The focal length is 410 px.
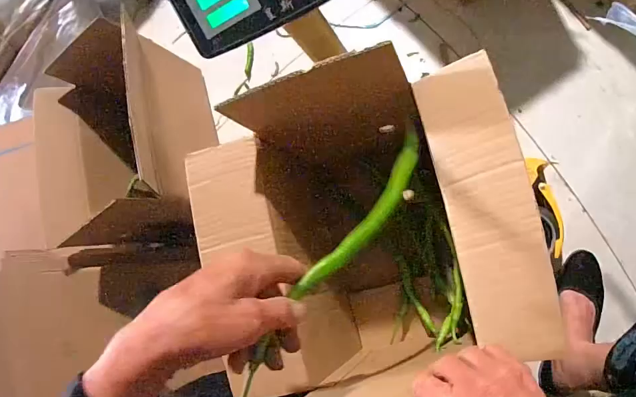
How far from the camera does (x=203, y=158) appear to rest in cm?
45.8

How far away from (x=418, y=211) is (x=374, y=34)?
1.272 ft

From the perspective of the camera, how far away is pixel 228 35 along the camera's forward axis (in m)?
0.498

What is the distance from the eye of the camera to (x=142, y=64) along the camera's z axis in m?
0.638

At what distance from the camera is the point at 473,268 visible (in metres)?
0.343

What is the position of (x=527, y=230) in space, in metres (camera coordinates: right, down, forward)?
(0.174, 0.022, 0.309)

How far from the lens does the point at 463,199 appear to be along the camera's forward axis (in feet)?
1.160

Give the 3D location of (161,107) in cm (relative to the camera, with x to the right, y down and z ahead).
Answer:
(-27.3, -16.5, 66.8)

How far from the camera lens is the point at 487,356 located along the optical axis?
0.282 meters

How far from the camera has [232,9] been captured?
18.85 inches

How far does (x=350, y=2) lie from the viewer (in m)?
0.781

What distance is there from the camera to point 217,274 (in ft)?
0.818

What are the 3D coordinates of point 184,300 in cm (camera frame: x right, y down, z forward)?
(-8.2, 5.8, 23.3)
